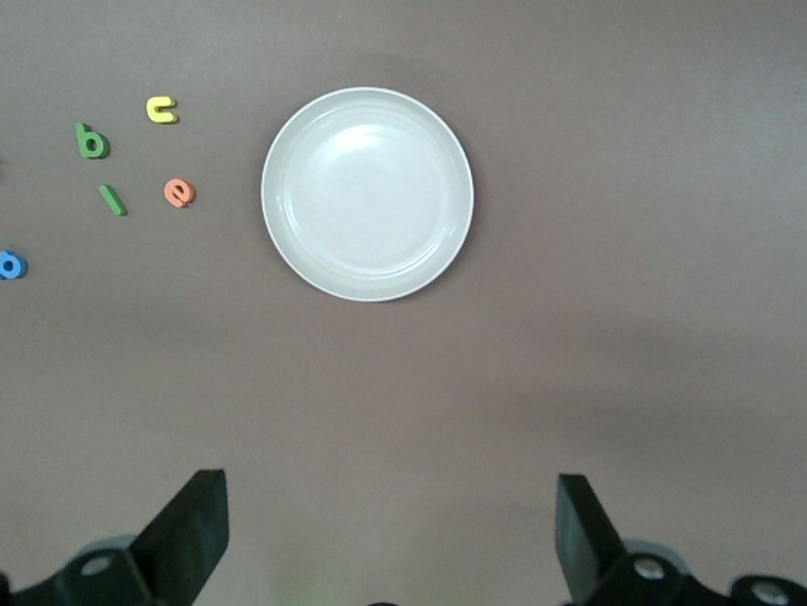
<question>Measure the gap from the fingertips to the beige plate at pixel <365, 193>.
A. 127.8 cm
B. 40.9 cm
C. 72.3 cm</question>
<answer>B. 40.9 cm</answer>
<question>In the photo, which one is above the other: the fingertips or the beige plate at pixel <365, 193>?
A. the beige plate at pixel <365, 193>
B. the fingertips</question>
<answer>A. the beige plate at pixel <365, 193></answer>
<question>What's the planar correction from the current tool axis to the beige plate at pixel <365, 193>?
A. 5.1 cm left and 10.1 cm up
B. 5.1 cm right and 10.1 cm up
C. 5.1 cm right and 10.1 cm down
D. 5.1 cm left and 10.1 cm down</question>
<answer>A. 5.1 cm left and 10.1 cm up</answer>
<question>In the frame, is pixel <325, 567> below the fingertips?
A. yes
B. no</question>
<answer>A. yes</answer>
